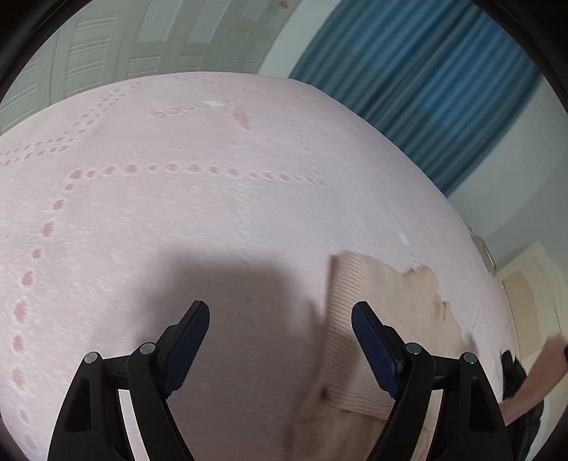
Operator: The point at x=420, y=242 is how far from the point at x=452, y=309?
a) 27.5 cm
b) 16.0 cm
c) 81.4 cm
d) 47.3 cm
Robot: b
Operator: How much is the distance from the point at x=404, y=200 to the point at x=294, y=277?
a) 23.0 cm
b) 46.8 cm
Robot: b
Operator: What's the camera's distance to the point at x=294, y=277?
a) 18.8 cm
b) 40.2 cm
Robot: a
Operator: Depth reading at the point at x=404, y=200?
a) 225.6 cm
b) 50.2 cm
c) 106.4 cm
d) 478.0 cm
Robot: b
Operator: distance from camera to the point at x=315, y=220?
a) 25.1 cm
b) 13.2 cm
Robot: a
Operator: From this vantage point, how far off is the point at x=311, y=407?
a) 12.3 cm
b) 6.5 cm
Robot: a
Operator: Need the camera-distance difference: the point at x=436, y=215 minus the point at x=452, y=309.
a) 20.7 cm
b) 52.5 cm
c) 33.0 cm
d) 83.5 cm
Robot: c
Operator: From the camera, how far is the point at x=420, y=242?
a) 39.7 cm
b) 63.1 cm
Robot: a
